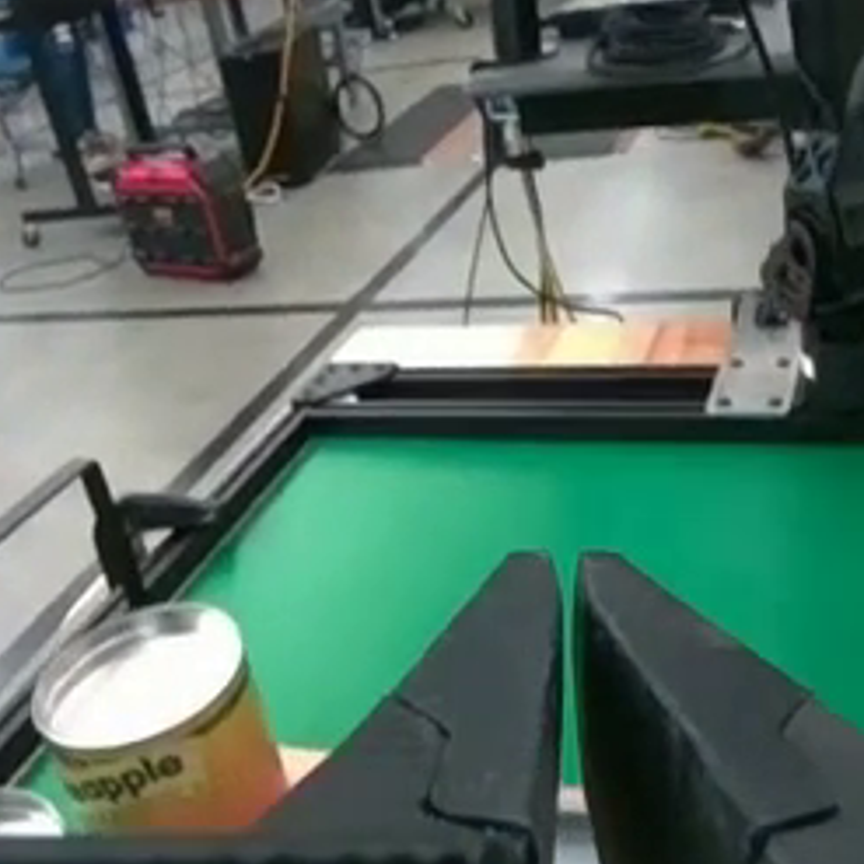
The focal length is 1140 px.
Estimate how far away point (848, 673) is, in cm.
50.4
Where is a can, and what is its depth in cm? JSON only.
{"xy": [152, 725], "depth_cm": 33.9}
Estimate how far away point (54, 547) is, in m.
2.50
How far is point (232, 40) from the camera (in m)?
4.70
